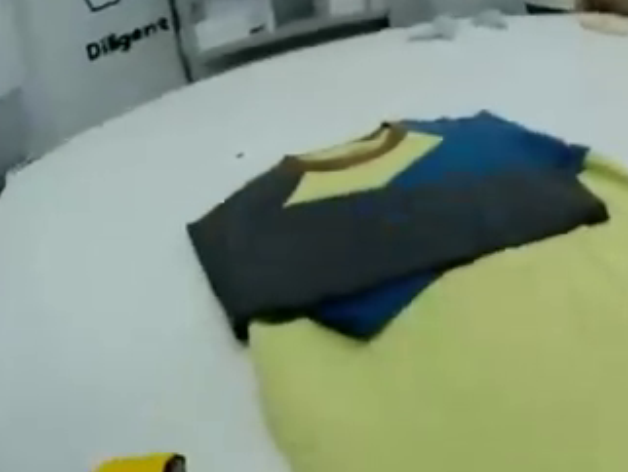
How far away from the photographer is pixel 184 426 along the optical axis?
0.651ft

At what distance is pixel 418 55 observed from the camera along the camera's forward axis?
0.747 meters

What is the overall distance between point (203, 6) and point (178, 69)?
49.5 centimetres

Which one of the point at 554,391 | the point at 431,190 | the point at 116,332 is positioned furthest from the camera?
the point at 431,190

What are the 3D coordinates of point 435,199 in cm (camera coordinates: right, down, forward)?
(9.1, -2.8, 30.3)

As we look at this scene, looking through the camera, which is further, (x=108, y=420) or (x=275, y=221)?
(x=275, y=221)

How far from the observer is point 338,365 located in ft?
0.673

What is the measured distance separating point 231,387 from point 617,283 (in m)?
0.235

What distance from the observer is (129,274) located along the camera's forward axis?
32.8cm

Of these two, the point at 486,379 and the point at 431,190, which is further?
the point at 431,190

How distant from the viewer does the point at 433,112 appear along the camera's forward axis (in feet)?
1.546

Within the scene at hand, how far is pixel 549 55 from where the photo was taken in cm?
67.7

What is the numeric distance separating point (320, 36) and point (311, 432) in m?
2.727

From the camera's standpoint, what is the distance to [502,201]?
28.4 cm

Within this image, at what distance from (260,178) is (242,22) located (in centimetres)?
187.3

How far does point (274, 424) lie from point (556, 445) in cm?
13.2

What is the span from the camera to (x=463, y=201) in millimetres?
293

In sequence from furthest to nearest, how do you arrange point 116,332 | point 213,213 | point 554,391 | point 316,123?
point 316,123, point 213,213, point 116,332, point 554,391

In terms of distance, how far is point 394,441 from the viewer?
0.538ft

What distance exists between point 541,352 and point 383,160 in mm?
240

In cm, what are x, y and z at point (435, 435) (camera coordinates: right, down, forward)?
(5.0, 8.8, 16.1)

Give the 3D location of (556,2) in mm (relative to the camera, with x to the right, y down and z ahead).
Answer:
(887, -964, 1251)

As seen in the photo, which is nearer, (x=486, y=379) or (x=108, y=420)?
(x=486, y=379)
